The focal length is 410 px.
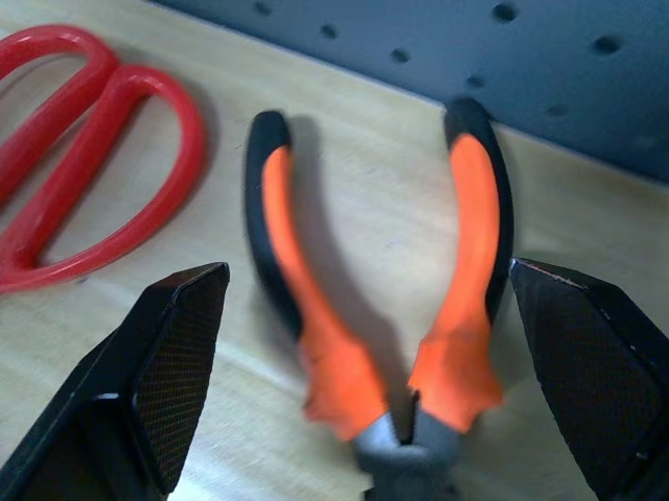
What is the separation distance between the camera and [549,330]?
0.083 metres

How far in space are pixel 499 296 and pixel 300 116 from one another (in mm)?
83

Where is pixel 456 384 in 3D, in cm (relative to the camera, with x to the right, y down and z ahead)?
(3.0, 3.2, 9.5)

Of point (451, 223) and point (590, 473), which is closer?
point (590, 473)

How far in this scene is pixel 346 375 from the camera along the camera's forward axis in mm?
99

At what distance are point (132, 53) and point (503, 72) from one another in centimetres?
12.6

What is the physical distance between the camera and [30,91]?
0.471ft

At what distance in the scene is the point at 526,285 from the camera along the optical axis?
0.300 ft

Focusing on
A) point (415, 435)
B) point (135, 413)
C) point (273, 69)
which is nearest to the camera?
point (135, 413)

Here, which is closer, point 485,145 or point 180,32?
point 485,145

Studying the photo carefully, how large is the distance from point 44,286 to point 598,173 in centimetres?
17.0

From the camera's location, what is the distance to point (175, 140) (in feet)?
0.443

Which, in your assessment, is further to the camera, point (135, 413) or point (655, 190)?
point (655, 190)

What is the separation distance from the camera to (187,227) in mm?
125

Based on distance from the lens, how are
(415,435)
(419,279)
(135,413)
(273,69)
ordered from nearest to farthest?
(135,413) < (415,435) < (419,279) < (273,69)

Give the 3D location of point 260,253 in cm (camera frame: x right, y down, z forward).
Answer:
(-1.8, 0.1, 11.2)

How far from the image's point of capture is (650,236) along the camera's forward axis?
117mm

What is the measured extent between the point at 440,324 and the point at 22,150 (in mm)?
139

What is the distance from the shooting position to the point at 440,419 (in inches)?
3.69

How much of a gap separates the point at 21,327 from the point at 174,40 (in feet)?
0.356

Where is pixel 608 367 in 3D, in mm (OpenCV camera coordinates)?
(45, 19, 66)

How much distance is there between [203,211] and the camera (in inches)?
4.98

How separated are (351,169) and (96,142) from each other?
0.082 metres
